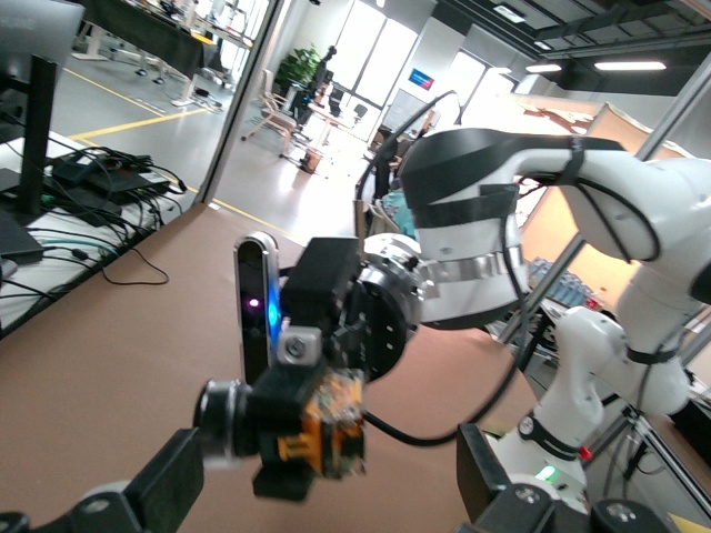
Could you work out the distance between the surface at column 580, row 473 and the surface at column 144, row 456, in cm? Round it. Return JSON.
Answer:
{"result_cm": 92}
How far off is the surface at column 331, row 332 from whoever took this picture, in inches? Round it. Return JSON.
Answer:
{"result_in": 12}
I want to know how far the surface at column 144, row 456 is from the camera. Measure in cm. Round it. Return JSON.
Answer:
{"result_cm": 62}
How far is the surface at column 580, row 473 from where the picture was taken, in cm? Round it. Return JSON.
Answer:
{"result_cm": 98}
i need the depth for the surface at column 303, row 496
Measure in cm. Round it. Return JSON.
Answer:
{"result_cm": 24}
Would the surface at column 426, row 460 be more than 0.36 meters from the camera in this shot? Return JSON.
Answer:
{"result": true}
